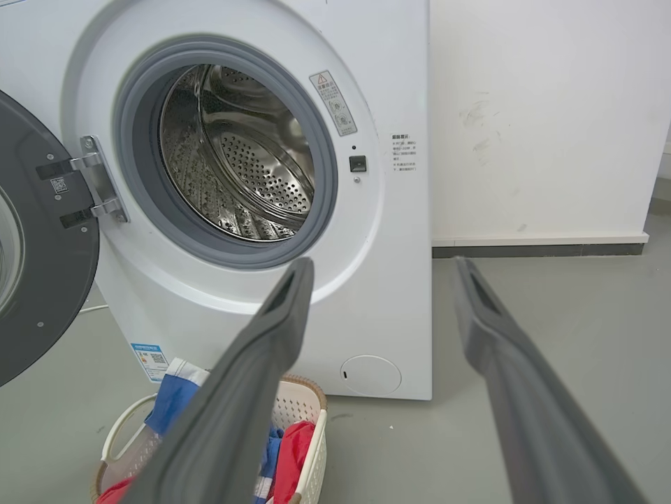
(1) Of the spot at pixel (506, 74) and the spot at pixel (310, 352), which lies nearer to the camera?
A: the spot at pixel (310, 352)
B: the spot at pixel (506, 74)
Solution: A
(2) Of the spot at pixel (77, 258) and the spot at pixel (147, 24), which lies nearer to the camera?
A: the spot at pixel (77, 258)
B: the spot at pixel (147, 24)
Solution: B
(3) Of the spot at pixel (202, 31) and the spot at pixel (3, 392), which lies nearer to the camera?
A: the spot at pixel (3, 392)
B: the spot at pixel (202, 31)
Solution: B
(4) distance from camera to the spot at pixel (433, 197)?
A: 173 cm
B: 281 cm
C: 106 cm
Solution: C
(5) What's the as-the-crow-flies distance from the spot at pixel (3, 392) to the spot at pixel (202, 31)?
A: 201 cm
B: 101 cm
Solution: B
